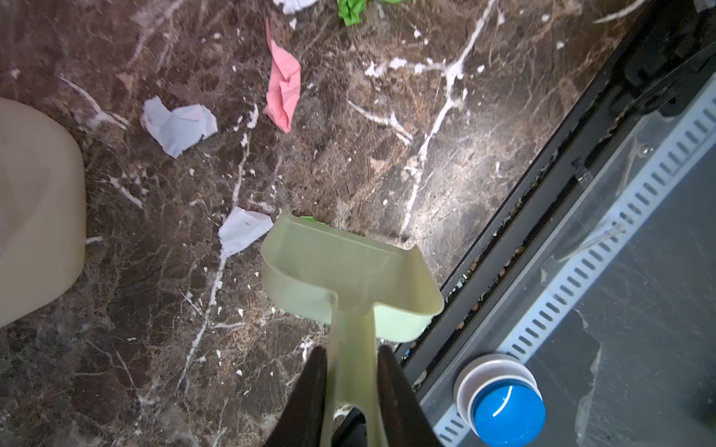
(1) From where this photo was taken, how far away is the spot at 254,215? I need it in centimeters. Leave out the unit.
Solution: 24.7
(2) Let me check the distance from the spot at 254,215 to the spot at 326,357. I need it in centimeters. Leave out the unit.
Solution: 18.5
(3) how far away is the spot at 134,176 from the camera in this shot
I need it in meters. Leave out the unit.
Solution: 0.248
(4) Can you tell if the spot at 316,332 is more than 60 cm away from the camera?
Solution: no
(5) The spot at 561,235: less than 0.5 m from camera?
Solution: yes
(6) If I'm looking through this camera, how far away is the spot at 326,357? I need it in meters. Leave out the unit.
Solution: 0.091
